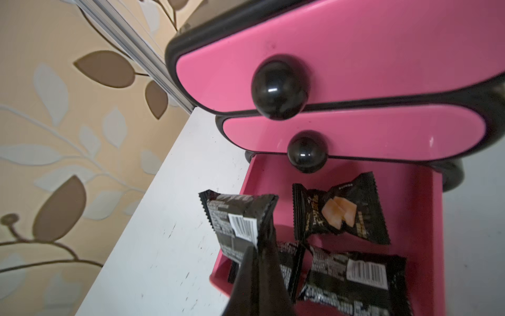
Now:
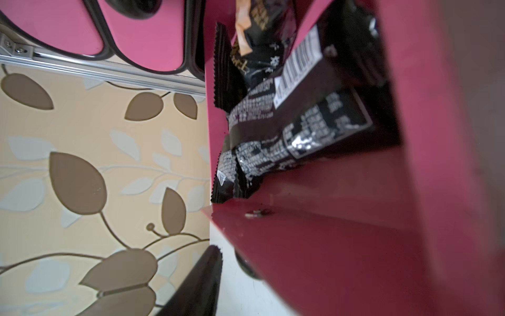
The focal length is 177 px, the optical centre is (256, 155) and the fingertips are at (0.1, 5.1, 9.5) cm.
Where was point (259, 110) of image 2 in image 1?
[337, 271]
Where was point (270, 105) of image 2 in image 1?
[342, 272]
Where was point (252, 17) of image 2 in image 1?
[355, 224]
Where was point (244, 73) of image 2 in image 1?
[316, 224]
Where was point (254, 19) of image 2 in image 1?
[357, 225]
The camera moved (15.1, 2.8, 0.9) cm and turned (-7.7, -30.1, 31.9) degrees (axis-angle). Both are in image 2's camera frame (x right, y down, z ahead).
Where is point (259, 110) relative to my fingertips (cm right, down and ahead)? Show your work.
Same point in image 1: (337, 271)
Lens distortion: small
Without the rotation = (337, 271) rotated by (7.7, 30.1, -31.9) degrees = (578, 178)
Parallax in x = 578 − 259 = 319 px
Pixels from centre = 578 − 256 = 322 px
Depth = (focal length × move right − pixels from centre × move ahead) / parallax = (177 × 15.1 − 322 × 0.9) / 319 = (2672.7 − 289.8) / 319 = 2382.9 / 319 = 7.5 cm
Right of the camera = (x − centre x) × depth / focal length = (259 − 256) × 7.5 / 177 = 0.1 cm
Down from the camera = (y − centre y) × depth / focal length = (110 − 155) × 7.5 / 177 = -1.9 cm
From the fingertips = (right, down, depth) − fingertips = (0.1, -1.9, 7.5) − (0.1, 5.1, 9.5) = (0.0, -7.0, -2.0) cm
Between the fingers? no
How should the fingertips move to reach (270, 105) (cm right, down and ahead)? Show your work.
Same point in image 1: (342, 272)
Lens distortion: small
Without the rotation = (342, 272) rotated by (7.7, 30.1, -31.9) degrees = (593, 176)
Parallax in x = 593 − 270 = 323 px
Pixels from centre = 593 − 256 = 337 px
Depth = (focal length × move right − pixels from centre × move ahead) / parallax = (177 × 15.1 − 337 × 0.9) / 323 = (2672.7 − 303.3) / 323 = 2369.4 / 323 = 7.3 cm
Right of the camera ≈ 0.6 cm
Down from the camera ≈ -1.9 cm
From the fingertips = (right, down, depth) − fingertips = (0.6, -1.9, 7.3) − (0.1, 5.1, 9.5) = (0.5, -7.0, -2.2) cm
Between the fingers? no
